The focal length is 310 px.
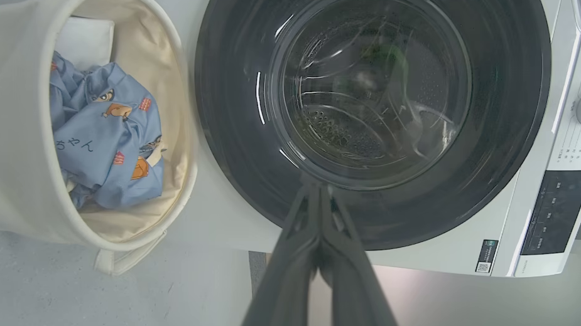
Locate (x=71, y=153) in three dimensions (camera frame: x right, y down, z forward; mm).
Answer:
(-231, -10, 355)

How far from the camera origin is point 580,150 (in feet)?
1.378

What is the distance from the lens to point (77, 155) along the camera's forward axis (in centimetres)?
35.8

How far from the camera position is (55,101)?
35.3 centimetres

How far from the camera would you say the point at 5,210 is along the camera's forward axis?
1.084 feet

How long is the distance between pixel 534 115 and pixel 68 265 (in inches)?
30.93

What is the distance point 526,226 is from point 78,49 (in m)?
0.693

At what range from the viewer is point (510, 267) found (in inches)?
19.27

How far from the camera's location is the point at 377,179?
49.9 cm

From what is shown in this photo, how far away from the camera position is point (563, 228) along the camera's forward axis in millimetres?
463

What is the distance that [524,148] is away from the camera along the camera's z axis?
0.390 m

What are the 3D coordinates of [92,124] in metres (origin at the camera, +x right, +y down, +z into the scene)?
(-0.215, -0.042, 0.364)

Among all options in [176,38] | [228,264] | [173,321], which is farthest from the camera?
[228,264]

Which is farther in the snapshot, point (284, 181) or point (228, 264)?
point (228, 264)

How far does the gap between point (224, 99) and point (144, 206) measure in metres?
0.190

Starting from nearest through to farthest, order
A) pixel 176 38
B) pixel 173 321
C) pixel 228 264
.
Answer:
1. pixel 176 38
2. pixel 173 321
3. pixel 228 264

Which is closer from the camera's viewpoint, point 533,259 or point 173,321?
point 533,259

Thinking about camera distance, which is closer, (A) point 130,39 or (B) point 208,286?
(A) point 130,39

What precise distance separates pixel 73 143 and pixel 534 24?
547mm

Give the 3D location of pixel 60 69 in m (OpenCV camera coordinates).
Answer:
(-0.258, -0.106, 0.374)

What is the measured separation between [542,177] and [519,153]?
0.344ft

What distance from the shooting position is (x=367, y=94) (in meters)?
0.478

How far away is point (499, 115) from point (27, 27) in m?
0.519
